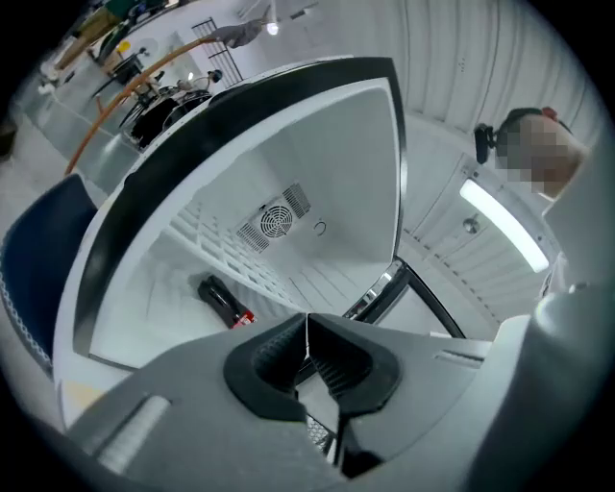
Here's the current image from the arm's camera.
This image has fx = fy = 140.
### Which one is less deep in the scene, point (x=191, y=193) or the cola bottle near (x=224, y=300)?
point (x=191, y=193)

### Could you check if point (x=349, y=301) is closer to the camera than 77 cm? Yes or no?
yes

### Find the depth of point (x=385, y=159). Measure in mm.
159 mm

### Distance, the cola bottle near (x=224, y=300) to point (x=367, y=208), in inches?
14.0 in

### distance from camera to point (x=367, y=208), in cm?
26.5 cm

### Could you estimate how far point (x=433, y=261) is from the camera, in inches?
83.7 in

